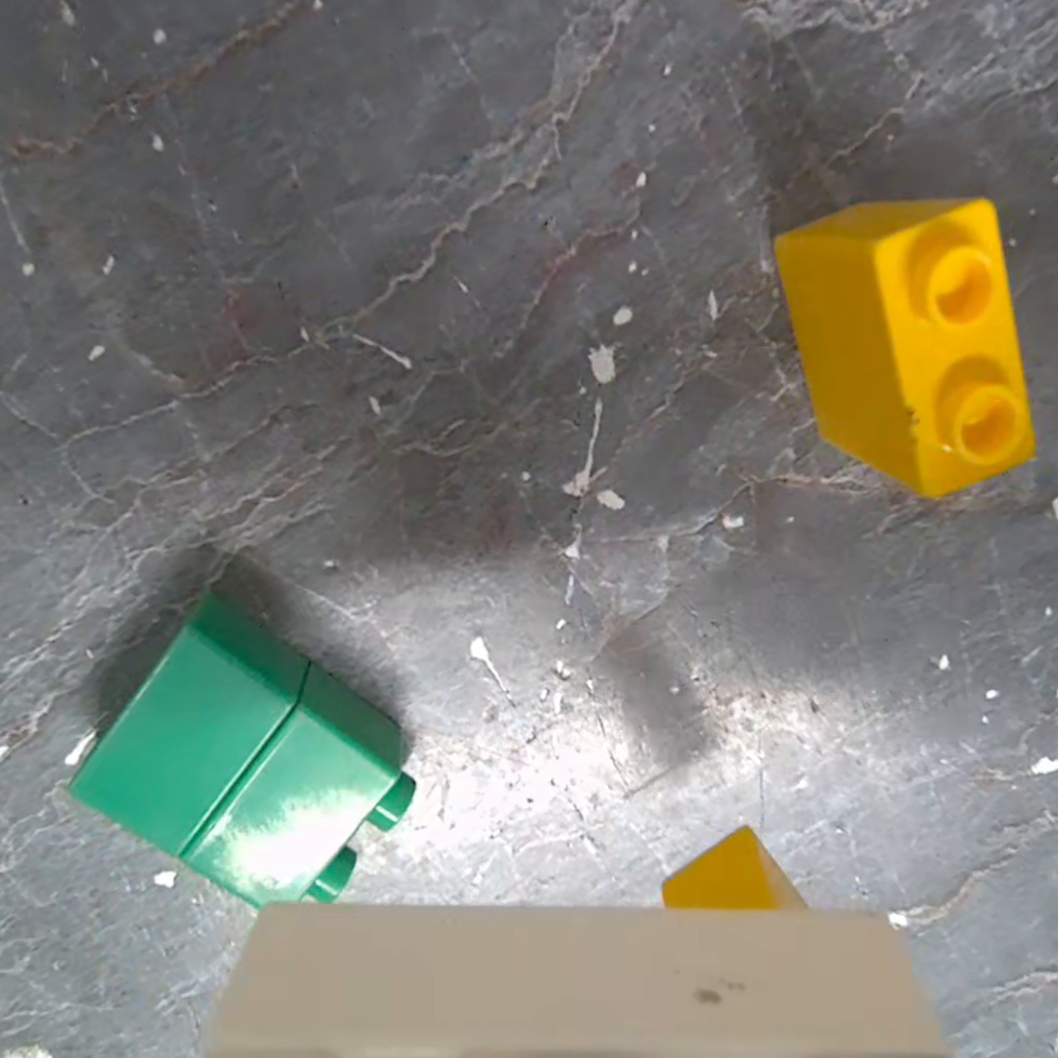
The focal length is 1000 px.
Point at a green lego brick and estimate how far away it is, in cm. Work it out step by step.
Location: (180, 746)
Endpoints: (139, 691), (245, 771)
Apparent size = sqrt((245 - 139)^2 + (771 - 691)^2) = 133 px
Physical size ≈ 1.9 cm
Distance from the camera = focal length * physical size / apparent size = 1000 * 1.9 / 133 = 14.3 cm
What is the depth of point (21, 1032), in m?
0.175
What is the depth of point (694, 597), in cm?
16.8
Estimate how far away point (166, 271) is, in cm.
14.1
